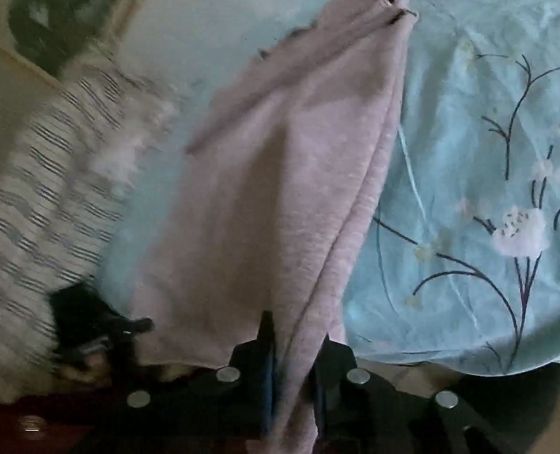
quick q: the surface at (161, 320) under 700 mm from the cam?
A. Yes
B. No
A
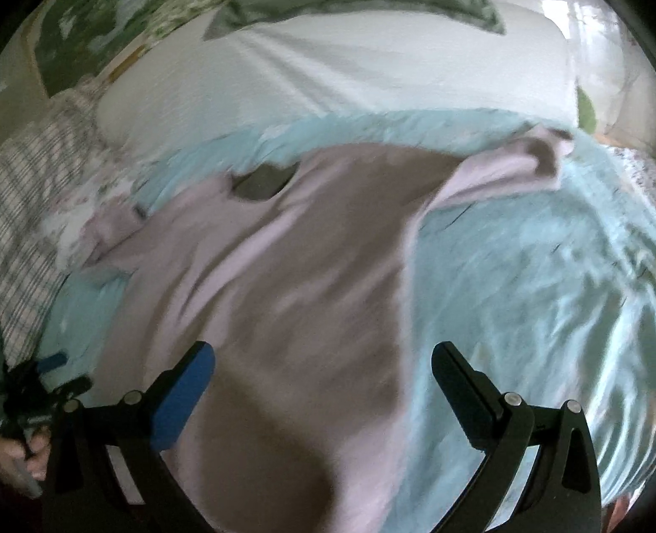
quick q: the surface at (136, 120) under 290 mm from the cam?
A. No
B. Yes
A
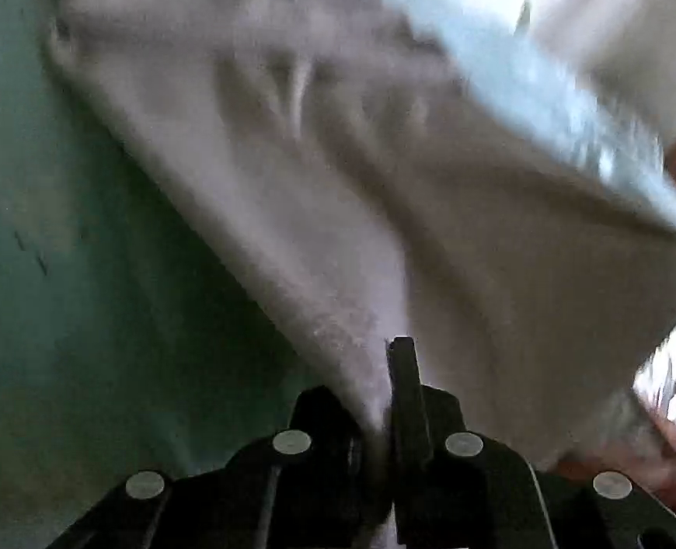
quick q: the surface at (26, 31) under 600 mm from the cam?
A. No
B. Yes
B
